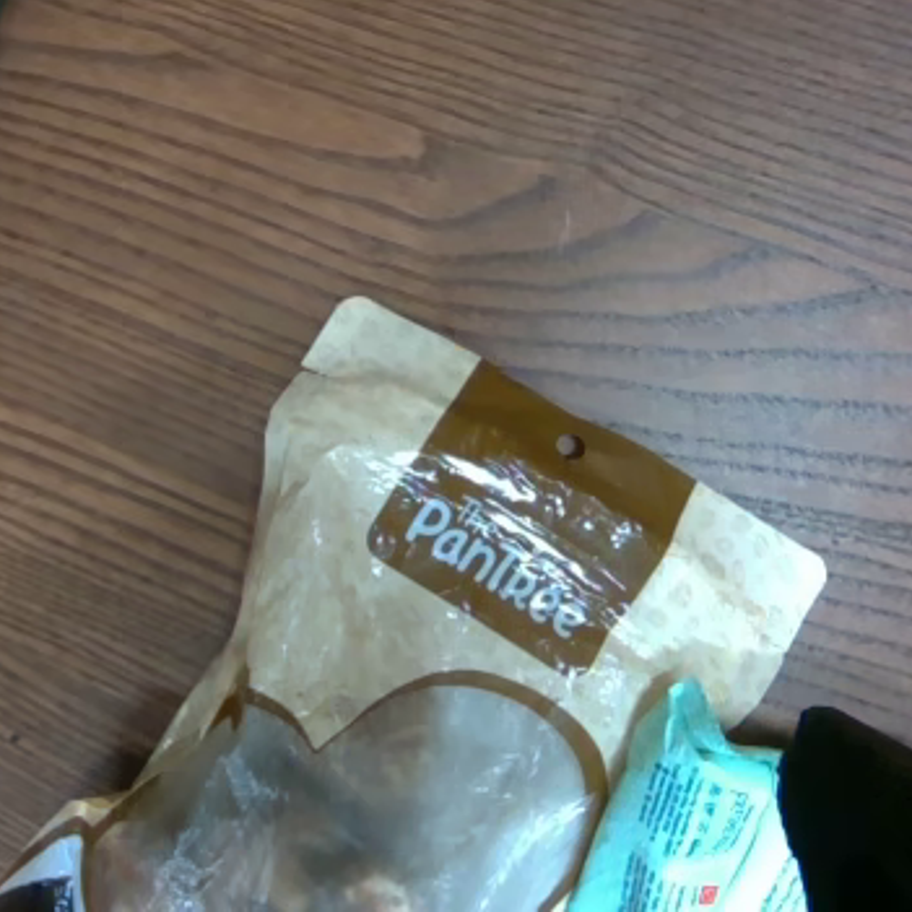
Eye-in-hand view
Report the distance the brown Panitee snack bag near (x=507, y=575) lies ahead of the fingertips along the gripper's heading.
0.116 meters
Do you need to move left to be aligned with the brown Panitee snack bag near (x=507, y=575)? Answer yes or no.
no
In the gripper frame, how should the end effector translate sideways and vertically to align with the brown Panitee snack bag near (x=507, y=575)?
right by 0.036 meters, then down by 0.057 meters
